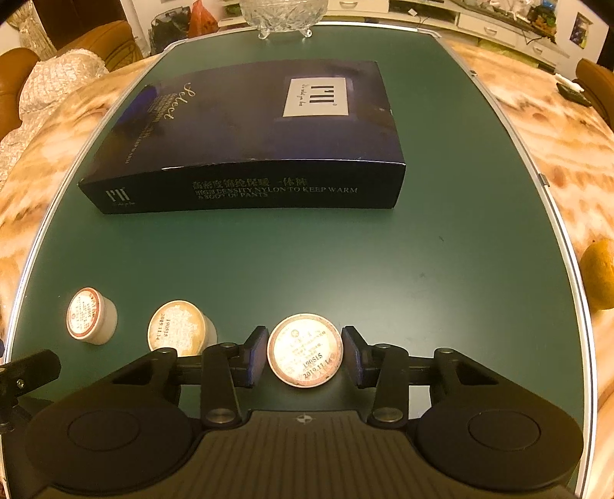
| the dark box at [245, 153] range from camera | 7.0 in. |
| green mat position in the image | [441, 250] |
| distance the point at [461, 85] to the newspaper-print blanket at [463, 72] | Can't see any newspaper-print blanket. |
